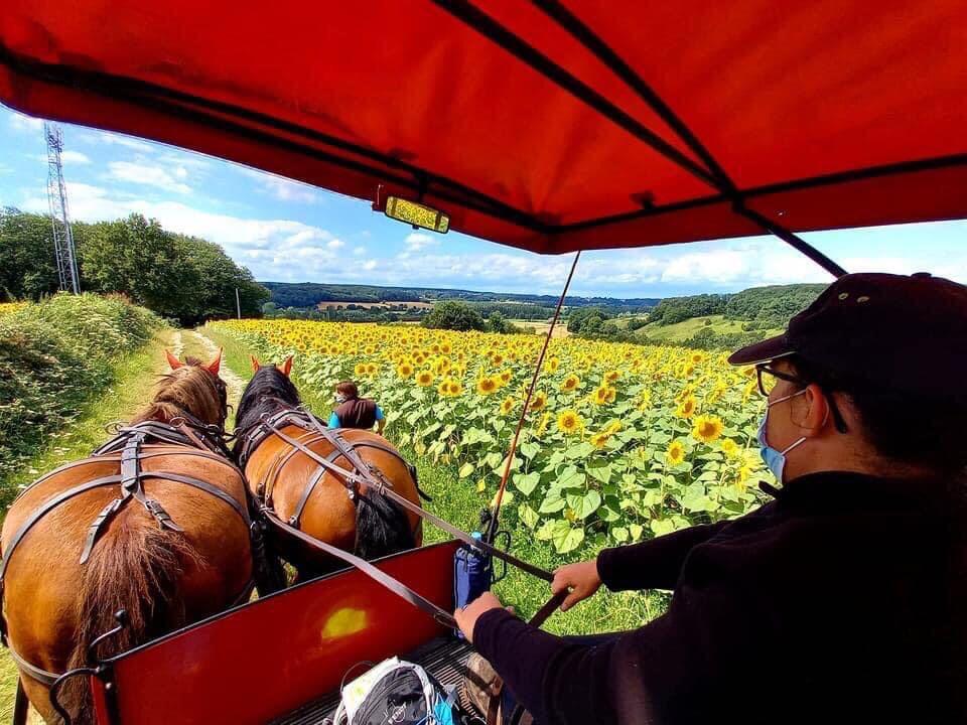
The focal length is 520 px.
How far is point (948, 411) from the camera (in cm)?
45.4
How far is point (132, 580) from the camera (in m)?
0.82
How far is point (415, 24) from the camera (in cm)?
61.0
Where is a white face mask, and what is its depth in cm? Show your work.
Position in the image: (769, 450)
Opposite edges: (776, 479), (780, 398)
Apparent span = √((780 − 776)² + (479 − 398)²) = 81 px
Actual span ≈ 10.0 cm
Depth = focal length × actual span / apparent span = 520 × 10.0 / 81 = 64.2 cm
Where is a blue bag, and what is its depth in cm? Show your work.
Position in the image: (470, 575)
Opposite edges: (460, 637), (478, 532)
Apparent span = √((478 − 460)² + (637 − 532)²) = 107 px
Actual span ≈ 20.2 cm
Depth = focal length × actual span / apparent span = 520 × 20.2 / 107 = 98.2 cm
